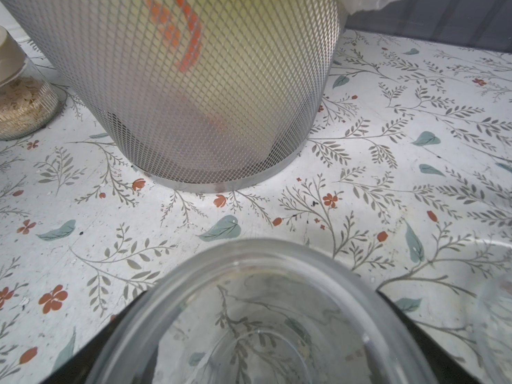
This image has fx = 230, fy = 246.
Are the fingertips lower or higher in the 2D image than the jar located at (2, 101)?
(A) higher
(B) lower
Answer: B
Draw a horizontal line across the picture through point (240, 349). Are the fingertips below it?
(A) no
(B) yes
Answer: A
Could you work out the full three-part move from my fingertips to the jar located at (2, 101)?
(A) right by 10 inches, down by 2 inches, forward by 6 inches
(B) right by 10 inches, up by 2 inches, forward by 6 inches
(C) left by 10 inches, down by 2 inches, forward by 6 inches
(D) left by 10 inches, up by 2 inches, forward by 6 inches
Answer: D
